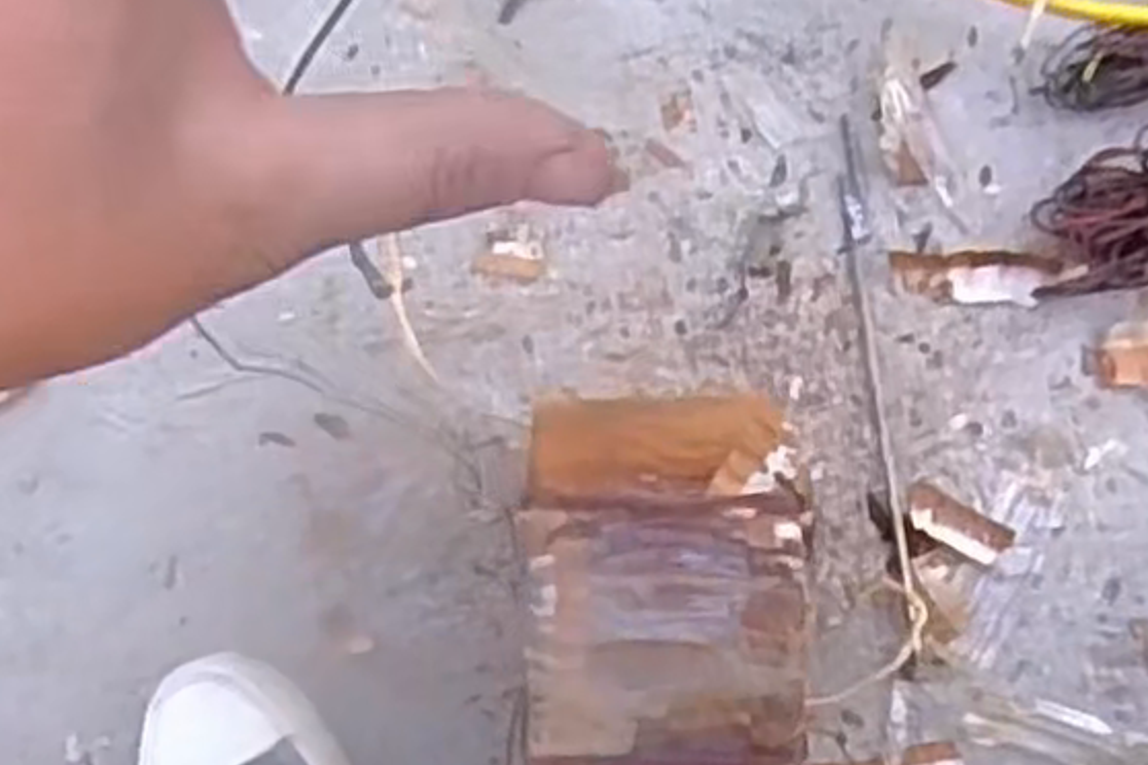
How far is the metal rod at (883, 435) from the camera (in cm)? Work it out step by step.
Endpoints: (851, 123), (903, 671)
Actual span: about 25.8 cm
Span in the image = sqrt((903 - 851)^2 + (671 - 123)^2) = 550 px
Focal length: about 1440 px
Depth = focal length * actual span / span in the image = 1440 * 25.8 / 550 = 67.5 cm
